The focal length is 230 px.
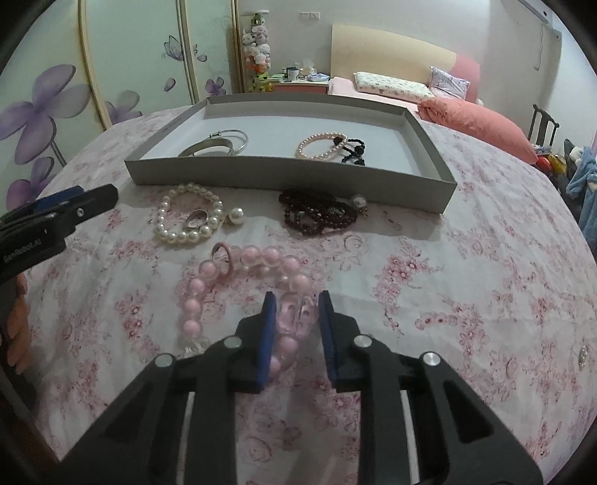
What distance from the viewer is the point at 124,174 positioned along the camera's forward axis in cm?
23.0

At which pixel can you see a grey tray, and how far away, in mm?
(284,175), 176 mm

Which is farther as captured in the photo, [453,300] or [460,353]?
[453,300]

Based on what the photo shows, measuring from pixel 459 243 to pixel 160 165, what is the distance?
0.908 ft

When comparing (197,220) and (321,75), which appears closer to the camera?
(197,220)

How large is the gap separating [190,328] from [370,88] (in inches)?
72.63

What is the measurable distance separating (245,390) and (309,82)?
2043 mm

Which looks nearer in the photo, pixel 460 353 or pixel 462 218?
pixel 460 353

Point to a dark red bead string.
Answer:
(317, 216)

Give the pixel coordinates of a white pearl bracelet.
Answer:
[187, 216]

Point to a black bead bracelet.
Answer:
[353, 149]

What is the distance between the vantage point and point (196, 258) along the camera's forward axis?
14.9 cm

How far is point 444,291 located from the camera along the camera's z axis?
130 mm

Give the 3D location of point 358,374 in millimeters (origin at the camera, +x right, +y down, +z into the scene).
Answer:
(20, 43, 64)

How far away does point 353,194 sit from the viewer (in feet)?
0.59

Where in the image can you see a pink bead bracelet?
(246, 284)

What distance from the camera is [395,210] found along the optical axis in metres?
0.18

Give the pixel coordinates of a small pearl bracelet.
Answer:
(319,146)

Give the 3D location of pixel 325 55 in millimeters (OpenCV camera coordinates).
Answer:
(256, -1720, 1564)

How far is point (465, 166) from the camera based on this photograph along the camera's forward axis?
0.777 feet

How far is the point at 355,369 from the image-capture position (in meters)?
0.07

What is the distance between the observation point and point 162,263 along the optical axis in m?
0.15

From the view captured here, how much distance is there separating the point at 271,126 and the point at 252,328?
10.74 inches
